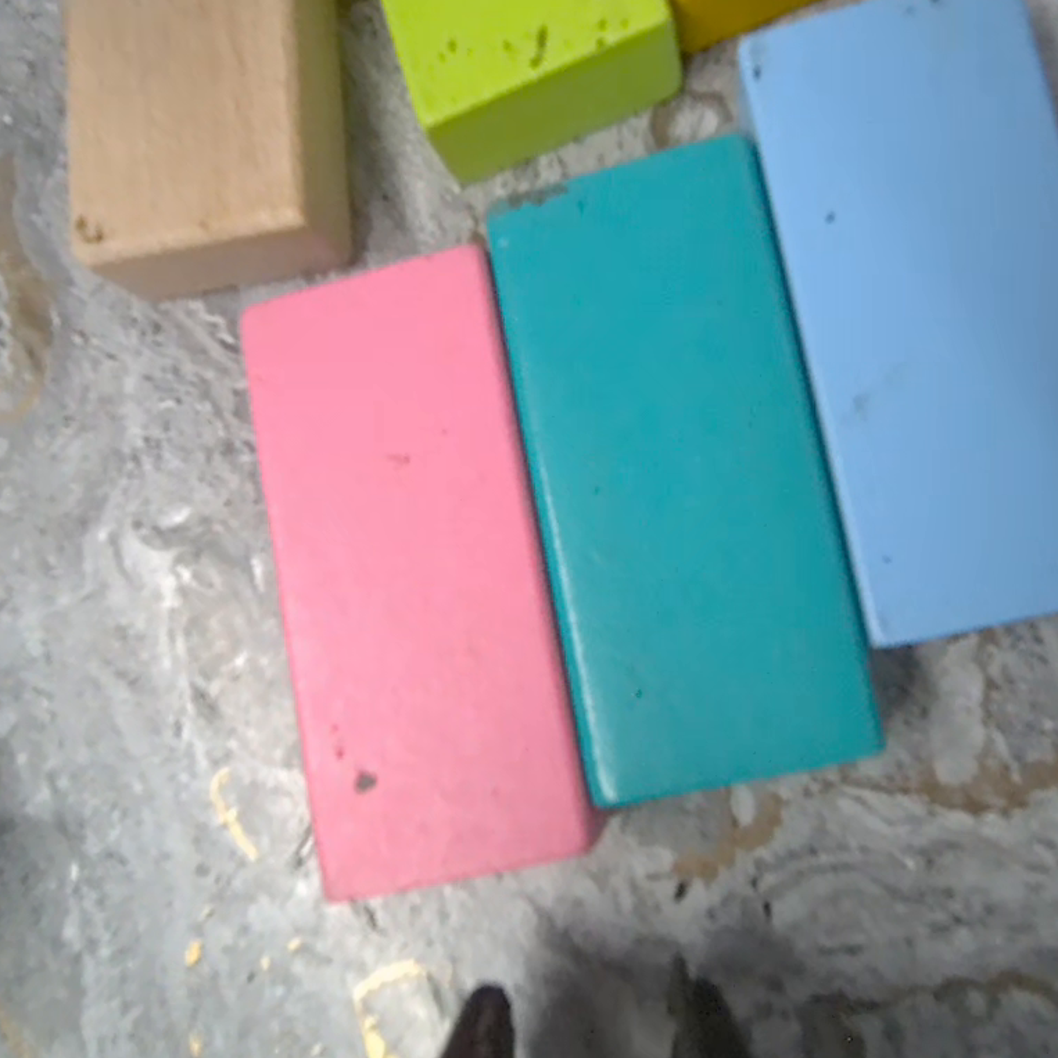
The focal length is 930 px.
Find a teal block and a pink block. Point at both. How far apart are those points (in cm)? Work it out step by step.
Teal block: at (707, 617), depth ≈ 9.2 cm
Pink block: at (394, 473), depth ≈ 9.8 cm
Difference in the image plane ≈ 3.5 cm
Depth difference = 9.8 - 9.2 = 0.6 cm
Total distance = √(difference in the image plane² + depth difference²) = √(3.5² + 0.6²) = 3.6 cm
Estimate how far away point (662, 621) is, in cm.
9.3
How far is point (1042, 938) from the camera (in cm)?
9.7
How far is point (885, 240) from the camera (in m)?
0.093
